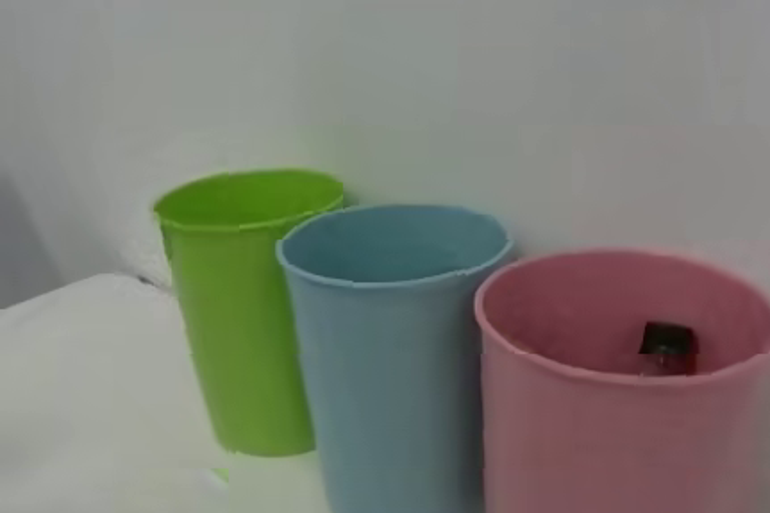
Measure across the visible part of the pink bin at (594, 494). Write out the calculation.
Real size ≈ 15.0 cm
Opposite edges: (486, 468), (754, 456)
Apparent size = √((754 − 486)² + (468 − 456)²) = 268 px
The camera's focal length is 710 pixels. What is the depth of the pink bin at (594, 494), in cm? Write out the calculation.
Depth = focal length × real size ÷ apparent size = 710 × 15.0 ÷ 268 = 39.7 cm
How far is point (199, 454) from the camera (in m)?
0.643
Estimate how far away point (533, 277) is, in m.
0.447
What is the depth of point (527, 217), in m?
0.523
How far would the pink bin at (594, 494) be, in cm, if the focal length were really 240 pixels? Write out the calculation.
Depth = focal length × real size ÷ apparent size = 240 × 15.0 ÷ 268 = 13.4 cm
